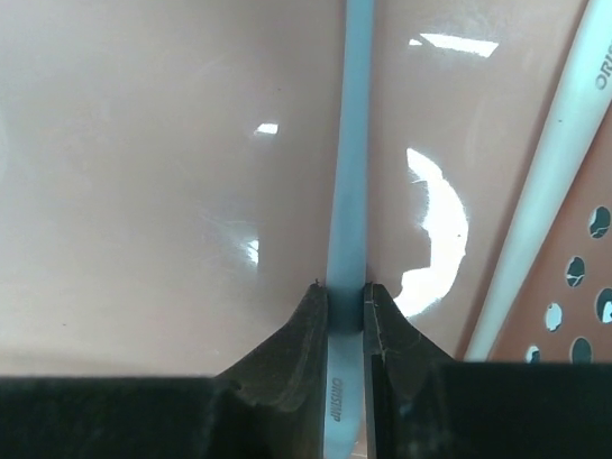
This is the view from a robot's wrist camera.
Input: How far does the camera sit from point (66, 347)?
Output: From where the picture was taken, point (66, 347) is about 17 cm away.
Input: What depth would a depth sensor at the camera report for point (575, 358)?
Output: In this image, the depth of point (575, 358) is roughly 11 cm.
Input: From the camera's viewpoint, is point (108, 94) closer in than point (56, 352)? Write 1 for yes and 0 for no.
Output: 1
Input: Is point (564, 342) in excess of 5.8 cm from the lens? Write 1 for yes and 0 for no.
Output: 1
